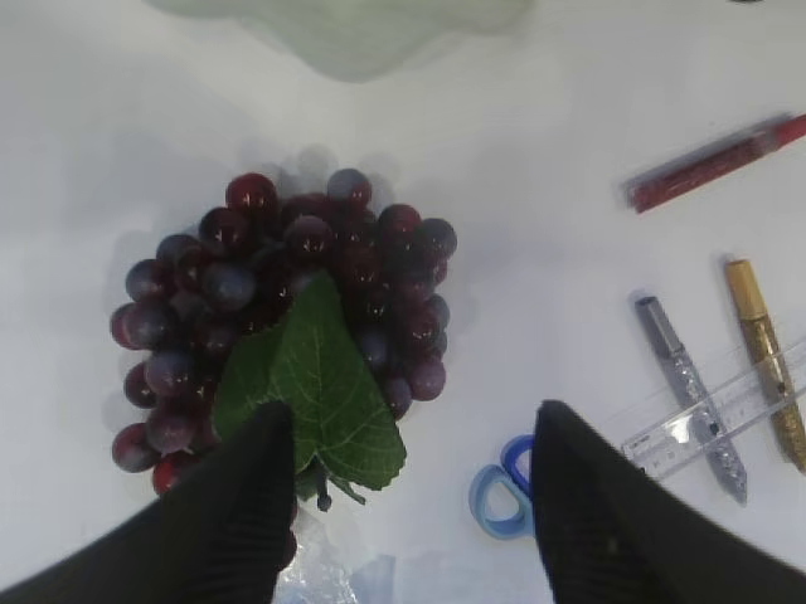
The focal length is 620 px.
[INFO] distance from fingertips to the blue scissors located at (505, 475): 193 mm
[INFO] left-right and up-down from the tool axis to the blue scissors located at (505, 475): 46 mm right, 120 mm down
